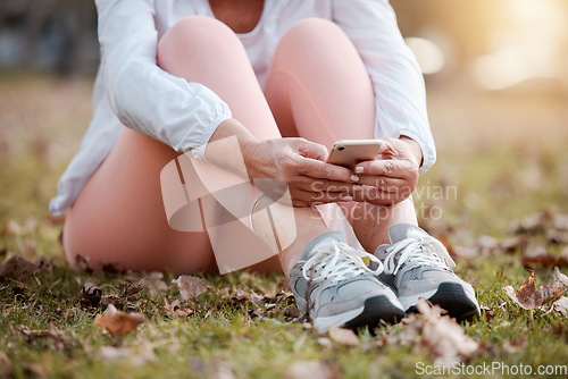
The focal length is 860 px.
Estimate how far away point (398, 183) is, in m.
1.132
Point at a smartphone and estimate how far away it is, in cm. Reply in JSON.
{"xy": [353, 152], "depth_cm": 109.4}
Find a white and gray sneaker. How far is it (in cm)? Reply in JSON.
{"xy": [342, 287], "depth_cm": 104.2}
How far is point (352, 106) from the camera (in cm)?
122.4
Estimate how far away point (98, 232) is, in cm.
134.1
